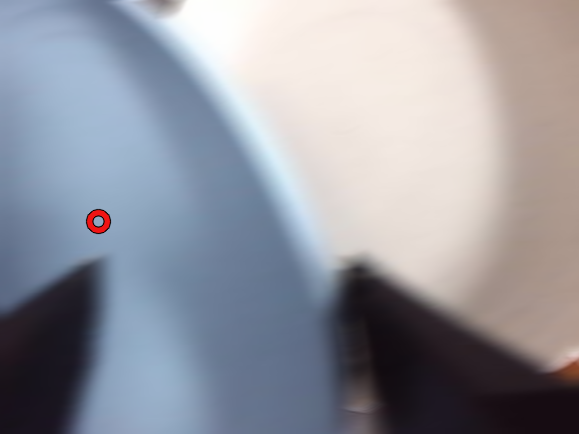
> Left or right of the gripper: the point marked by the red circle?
left
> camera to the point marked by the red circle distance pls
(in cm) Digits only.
17.9
